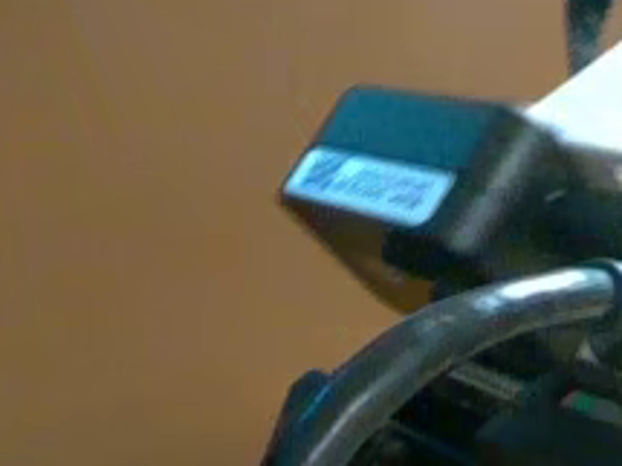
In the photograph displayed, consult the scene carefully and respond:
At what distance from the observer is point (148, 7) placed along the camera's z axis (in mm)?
840

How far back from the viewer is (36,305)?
0.914 metres

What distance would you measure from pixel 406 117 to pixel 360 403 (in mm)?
70

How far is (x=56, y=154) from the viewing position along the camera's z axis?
881 millimetres

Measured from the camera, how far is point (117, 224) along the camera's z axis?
889 millimetres

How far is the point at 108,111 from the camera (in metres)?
0.866

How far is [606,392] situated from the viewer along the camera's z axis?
17.0 cm

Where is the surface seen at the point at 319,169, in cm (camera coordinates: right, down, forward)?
(0.1, -1.0, 15.2)

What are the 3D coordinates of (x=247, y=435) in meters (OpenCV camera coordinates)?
(-0.065, 0.201, 0.918)

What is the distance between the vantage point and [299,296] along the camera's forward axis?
884 mm

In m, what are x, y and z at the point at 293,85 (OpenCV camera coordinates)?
(-0.018, -0.129, 0.844)

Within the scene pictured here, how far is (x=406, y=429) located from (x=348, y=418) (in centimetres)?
11.6

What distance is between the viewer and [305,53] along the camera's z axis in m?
0.837

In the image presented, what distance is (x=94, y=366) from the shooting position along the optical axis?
920 mm

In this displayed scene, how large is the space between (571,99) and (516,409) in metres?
0.065

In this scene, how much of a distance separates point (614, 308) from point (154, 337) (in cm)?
81.5
